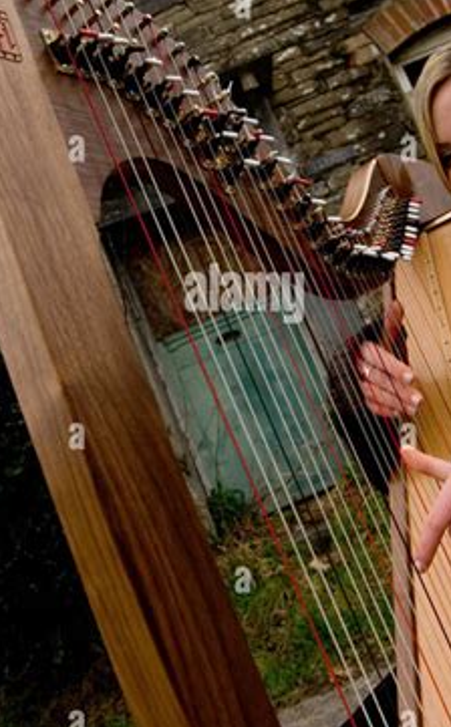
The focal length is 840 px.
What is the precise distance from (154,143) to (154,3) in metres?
5.50

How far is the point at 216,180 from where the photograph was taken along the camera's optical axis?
42.5 inches

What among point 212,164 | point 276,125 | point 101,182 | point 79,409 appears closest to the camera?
point 79,409

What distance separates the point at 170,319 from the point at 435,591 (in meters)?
4.69

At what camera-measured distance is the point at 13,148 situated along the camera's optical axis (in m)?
0.65

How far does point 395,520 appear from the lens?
147cm

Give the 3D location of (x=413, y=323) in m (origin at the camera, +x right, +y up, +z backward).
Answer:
(0.42, 0.09, -1.84)

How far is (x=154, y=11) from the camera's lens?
589cm

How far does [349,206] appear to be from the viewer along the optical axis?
1821 mm

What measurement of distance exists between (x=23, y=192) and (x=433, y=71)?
1.43 m

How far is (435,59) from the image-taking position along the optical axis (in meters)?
1.83

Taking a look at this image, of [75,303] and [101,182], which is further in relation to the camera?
[101,182]

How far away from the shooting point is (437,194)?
80.5 inches

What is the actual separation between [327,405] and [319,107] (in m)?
4.61

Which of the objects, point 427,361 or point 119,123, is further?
point 427,361

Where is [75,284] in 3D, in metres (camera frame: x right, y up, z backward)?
(-0.11, 0.06, -0.64)

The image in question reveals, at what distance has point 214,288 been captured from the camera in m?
1.10

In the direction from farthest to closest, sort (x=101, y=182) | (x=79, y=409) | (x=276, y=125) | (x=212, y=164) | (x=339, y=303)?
(x=276, y=125)
(x=339, y=303)
(x=212, y=164)
(x=101, y=182)
(x=79, y=409)

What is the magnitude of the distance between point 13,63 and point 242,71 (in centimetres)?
548

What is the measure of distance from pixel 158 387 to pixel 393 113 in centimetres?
255

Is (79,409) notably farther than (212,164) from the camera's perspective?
No

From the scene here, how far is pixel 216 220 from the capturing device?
1.14 metres

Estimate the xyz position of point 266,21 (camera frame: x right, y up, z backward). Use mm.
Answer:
(293, 2419, -5840)
